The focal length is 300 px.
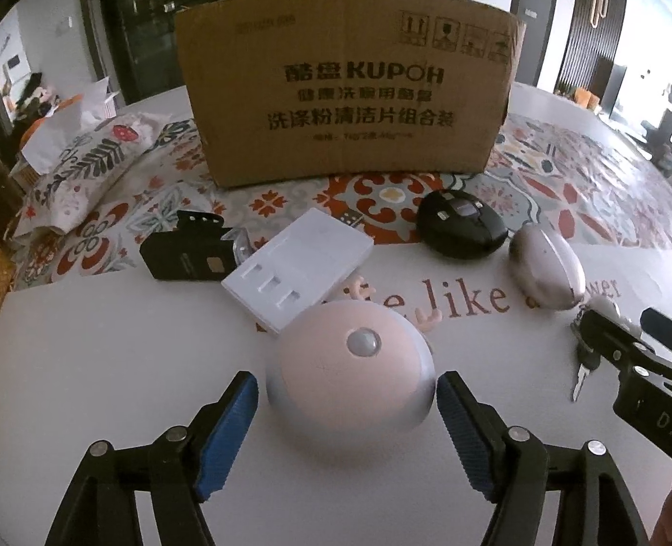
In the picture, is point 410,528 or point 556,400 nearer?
point 410,528

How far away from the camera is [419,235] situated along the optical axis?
189 millimetres

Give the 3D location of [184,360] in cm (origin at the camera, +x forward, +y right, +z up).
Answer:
(14.1, -8.3, -4.6)

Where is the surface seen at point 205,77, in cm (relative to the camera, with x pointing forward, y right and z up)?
(14.4, -8.3, 12.5)

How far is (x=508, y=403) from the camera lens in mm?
120

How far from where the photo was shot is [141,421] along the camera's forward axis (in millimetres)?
118

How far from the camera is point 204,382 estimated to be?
133 millimetres

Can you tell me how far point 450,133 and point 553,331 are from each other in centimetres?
15.9

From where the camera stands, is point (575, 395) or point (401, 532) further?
point (575, 395)

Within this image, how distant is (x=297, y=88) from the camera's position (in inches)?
6.38

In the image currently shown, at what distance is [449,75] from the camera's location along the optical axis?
0.156 meters

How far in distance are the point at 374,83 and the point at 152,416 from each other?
0.236 meters

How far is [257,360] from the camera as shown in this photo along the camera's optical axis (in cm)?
14.1

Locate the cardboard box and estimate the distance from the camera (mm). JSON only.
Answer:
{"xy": [350, 92], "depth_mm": 168}

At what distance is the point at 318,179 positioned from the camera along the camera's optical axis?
0.752 ft

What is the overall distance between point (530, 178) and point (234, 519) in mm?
353

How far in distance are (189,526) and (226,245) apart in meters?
0.134

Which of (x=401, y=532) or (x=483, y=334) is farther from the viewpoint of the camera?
(x=483, y=334)
